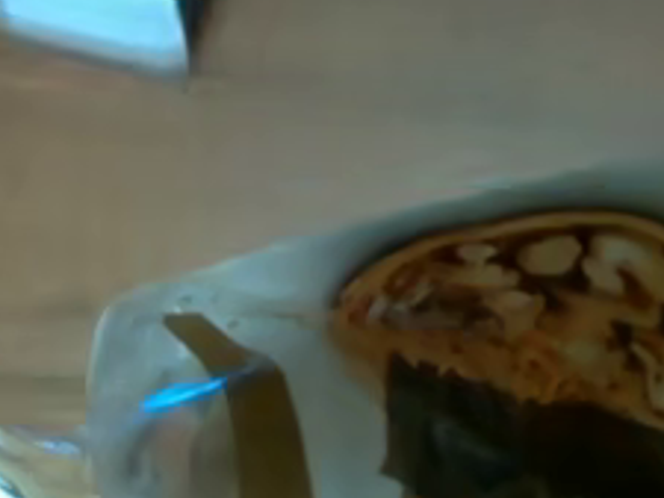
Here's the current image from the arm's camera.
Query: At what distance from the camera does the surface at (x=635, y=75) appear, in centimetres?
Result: About 34.4 centimetres
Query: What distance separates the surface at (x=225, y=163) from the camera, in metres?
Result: About 0.351 metres
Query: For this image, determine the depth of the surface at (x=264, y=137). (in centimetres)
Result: About 35.2 centimetres
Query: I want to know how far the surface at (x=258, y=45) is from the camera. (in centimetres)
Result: About 35.9 centimetres
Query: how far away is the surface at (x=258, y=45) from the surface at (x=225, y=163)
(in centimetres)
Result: About 4.6 centimetres
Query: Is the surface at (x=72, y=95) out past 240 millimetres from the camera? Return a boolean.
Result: True
